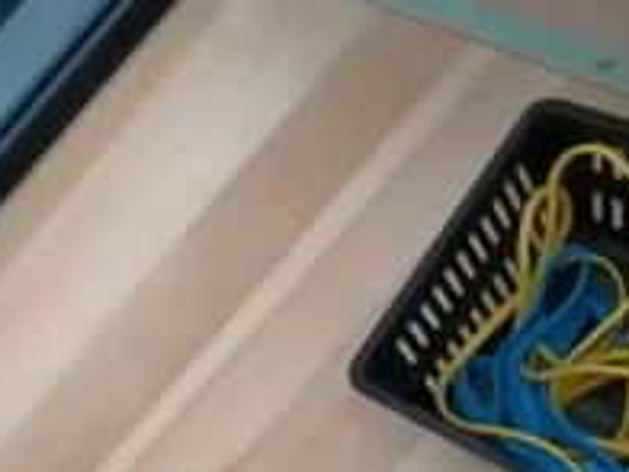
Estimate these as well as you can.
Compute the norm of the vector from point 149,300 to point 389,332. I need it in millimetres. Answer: distance from point 149,300 to point 389,332 is roughly 136mm
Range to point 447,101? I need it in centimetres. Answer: Measured from the camera, point 447,101 is 43.9cm away.
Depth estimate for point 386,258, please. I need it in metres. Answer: The camera is separated from point 386,258 by 0.411m.
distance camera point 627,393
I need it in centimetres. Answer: Seen from the camera, point 627,393 lies at a depth of 33.2cm.
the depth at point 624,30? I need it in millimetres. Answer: Point 624,30 is at a depth of 431mm.
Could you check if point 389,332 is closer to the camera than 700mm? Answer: yes
